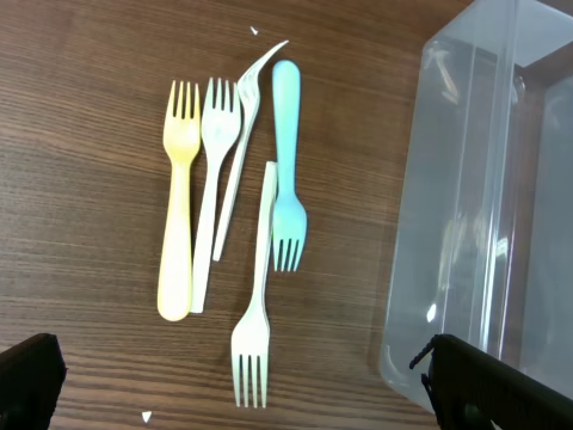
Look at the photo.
Q: When the blue handle and the yellow fork at pixel column 182, row 120 are slid together sideways, which edge of the yellow fork at pixel column 182, row 120 makes contact, right or left?
A: Right
Q: If the yellow fork at pixel column 182, row 120 got shoved away from the blue handle, would it move to the right from the camera's view?
A: No
